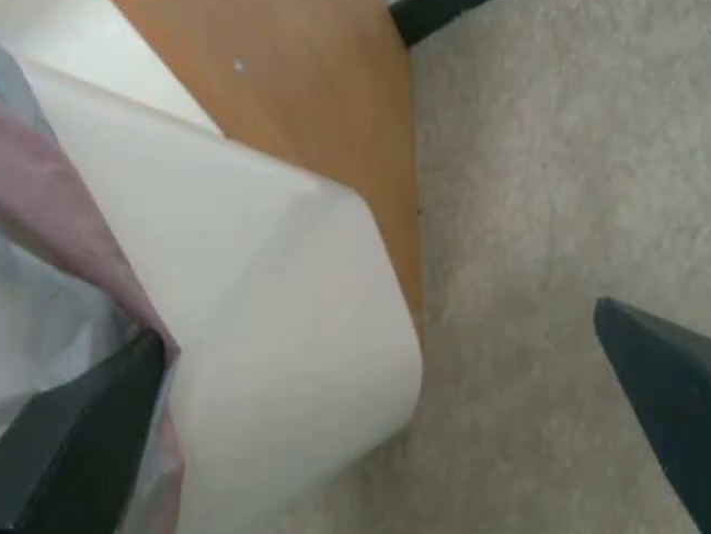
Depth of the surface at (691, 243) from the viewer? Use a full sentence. Seen from the camera, the surface at (691, 243) lies at a depth of 43.6 centimeters.
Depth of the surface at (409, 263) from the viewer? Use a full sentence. Seen from the camera, the surface at (409, 263) lies at a depth of 53.0 centimeters.
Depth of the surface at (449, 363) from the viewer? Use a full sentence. Seen from the camera, the surface at (449, 363) lies at a depth of 50.5 centimeters.
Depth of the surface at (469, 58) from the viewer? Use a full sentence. Seen from the camera, the surface at (469, 58) lies at a depth of 63.1 centimeters.
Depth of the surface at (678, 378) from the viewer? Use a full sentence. Seen from the camera, the surface at (678, 378) lies at a depth of 10.0 centimeters.
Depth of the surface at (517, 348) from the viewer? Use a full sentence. Seen from the camera, the surface at (517, 348) lies at a depth of 47.8 centimeters.
